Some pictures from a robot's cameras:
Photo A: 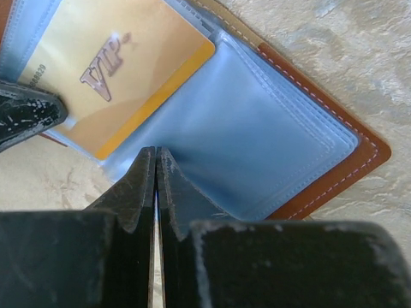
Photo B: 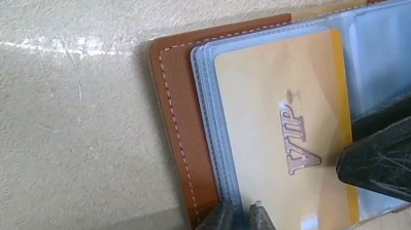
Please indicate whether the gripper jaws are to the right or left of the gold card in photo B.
left
